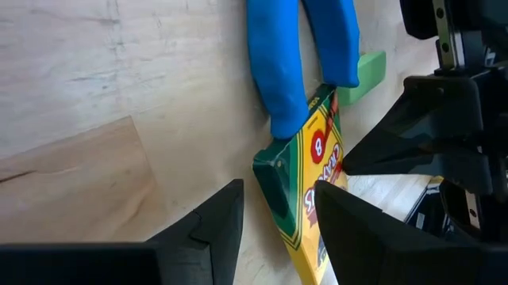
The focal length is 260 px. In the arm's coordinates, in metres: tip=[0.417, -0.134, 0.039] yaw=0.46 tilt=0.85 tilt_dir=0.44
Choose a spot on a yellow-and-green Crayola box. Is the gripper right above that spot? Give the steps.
Yellow-and-green Crayola box: pixel (298, 161)
Going straight down, the gripper lands at: (274, 187)
Offset right in the image ≈ 0.018 m
Offset up in the image ≈ 0.005 m
Image right, in the arm's axes = (cos(yaw), sin(yaw)) = (cos(0.46), sin(0.46)) = (0.896, 0.444)
Image up, in the arm's axes = (-sin(yaw), cos(yaw)) = (-0.444, 0.896)
Move = offset right × image right + offset up × image up = 0.018 × (0.896, 0.444) + 0.005 × (-0.444, 0.896) = (0.014, 0.012) m
Goal = tip + move = (0.417, -0.134) + (0.014, 0.012) = (0.431, -0.122) m
Distance to move = √(0.014² + 0.012²) = 0.018 m
Lined up (within 0.02 m)? 0.018 < 0.02, so yes
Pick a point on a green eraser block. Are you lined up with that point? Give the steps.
Green eraser block: pixel (373, 59)
Going straight down, the gripper lands at: (274, 187)
Offset right in the image ≈ 0.106 m
Offset up in the image ≈ 0.049 m
Image right, in the arm's axes = (cos(yaw), sin(yaw)) = (cos(0.46), sin(0.46)) = (0.896, 0.444)
Image up, in the arm's axes = (-sin(yaw), cos(yaw)) = (-0.444, 0.896)
Move = offset right × image right + offset up × image up = 0.106 × (0.896, 0.444) + 0.049 × (-0.444, 0.896) = (0.073, 0.091) m
Goal = tip + move = (0.417, -0.134) + (0.073, 0.091) = (0.490, -0.043) m
Distance to move = √(0.073² + 0.091²) = 0.117 m
Lined up (within 0.02 m)? 0.117 ≥ 0.02, so no
